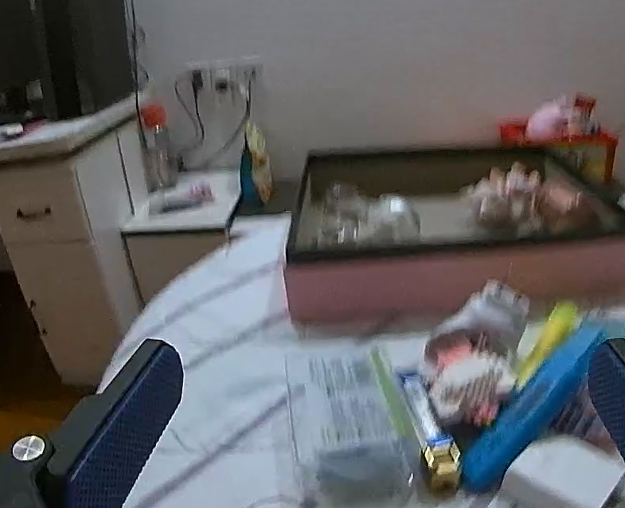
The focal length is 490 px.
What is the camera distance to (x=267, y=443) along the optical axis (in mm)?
255

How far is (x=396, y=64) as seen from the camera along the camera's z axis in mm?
1363

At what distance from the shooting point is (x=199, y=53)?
1.379m

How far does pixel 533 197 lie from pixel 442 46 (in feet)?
3.486

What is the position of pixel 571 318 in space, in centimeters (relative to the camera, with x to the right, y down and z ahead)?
(17.1, 4.7, 29.4)

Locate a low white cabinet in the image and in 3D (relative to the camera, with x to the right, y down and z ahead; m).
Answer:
[177, 225], at (-0.348, -0.067, 1.226)

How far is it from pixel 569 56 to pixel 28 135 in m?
1.576

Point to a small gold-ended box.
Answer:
(429,430)

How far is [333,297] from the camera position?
347 millimetres

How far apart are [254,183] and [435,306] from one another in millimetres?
1068

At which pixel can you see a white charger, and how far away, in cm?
(564, 484), 18.3 cm

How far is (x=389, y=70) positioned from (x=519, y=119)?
44.7 centimetres

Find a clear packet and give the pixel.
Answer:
[349, 421]

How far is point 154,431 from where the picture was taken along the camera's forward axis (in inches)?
3.89

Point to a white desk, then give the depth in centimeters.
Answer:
(19, 147), 97.6 centimeters

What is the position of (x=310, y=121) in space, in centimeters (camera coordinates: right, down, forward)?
(-0.9, -40.1, 145.8)

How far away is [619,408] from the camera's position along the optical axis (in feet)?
0.281

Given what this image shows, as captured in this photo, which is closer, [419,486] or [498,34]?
[419,486]

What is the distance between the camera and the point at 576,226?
0.388m

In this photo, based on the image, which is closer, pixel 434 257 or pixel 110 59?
pixel 434 257

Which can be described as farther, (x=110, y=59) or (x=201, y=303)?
(x=110, y=59)

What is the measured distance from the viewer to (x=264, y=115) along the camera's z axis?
4.779 feet

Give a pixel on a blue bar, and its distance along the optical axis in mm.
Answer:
(528, 421), 212 mm
